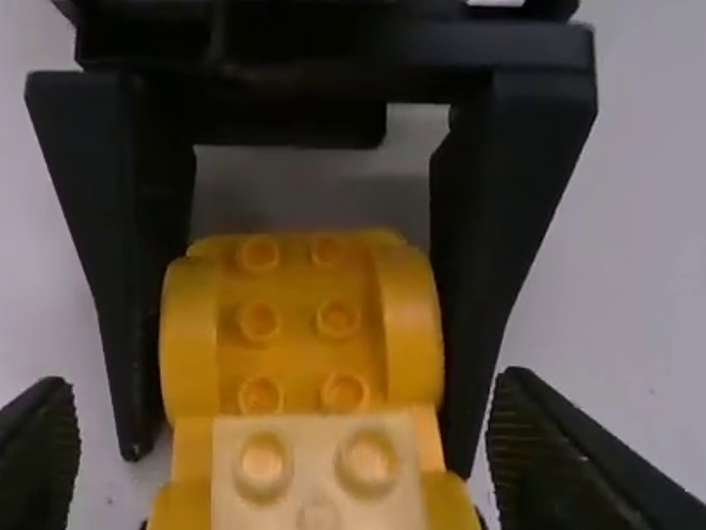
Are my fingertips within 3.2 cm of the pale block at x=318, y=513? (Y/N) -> Y
